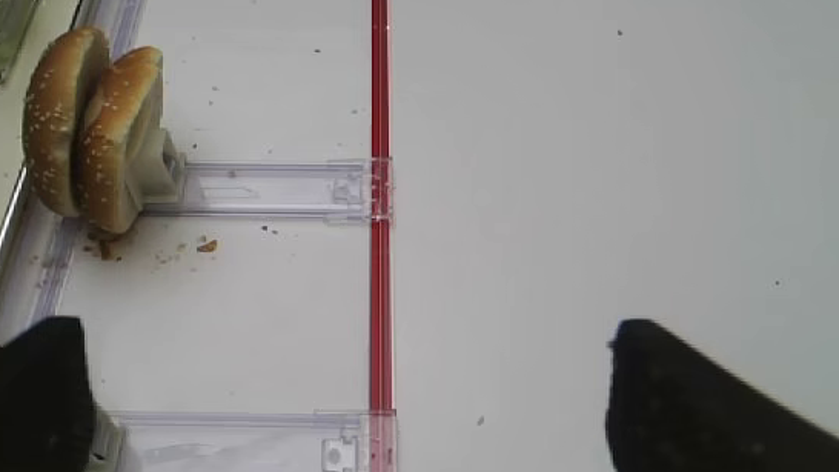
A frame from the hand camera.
Relative to my fingertips, how far to the side is the bun halves seen at [94, 139] (inches)? Just the number. Use signs: + is right.

-4.3

What's the along-axis gap between the gripper tips and the bun halves seen at [94, 139] (inches)? Just the number.

8.3

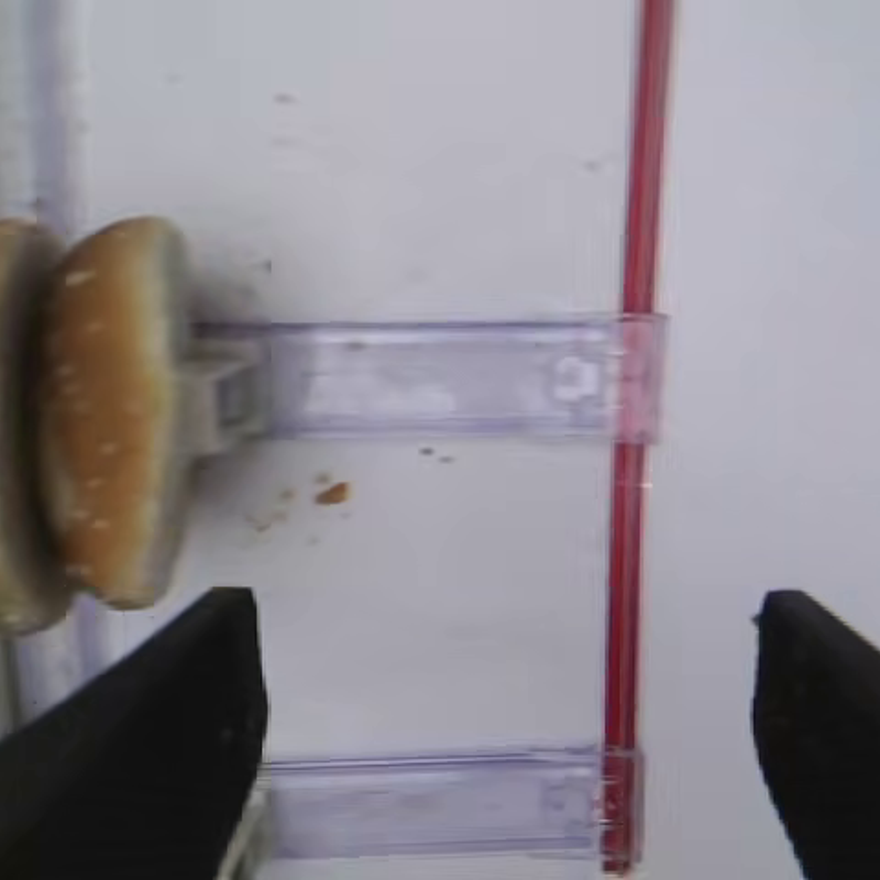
Relative to my fingertips, how far to the side is the red strip seen at [635, 461] (inches)? Just the number. Count right as positive.

1.5

What's the along-axis gap between the gripper tips and the red strip seen at [635, 461] (inches)? Just the number.

5.7

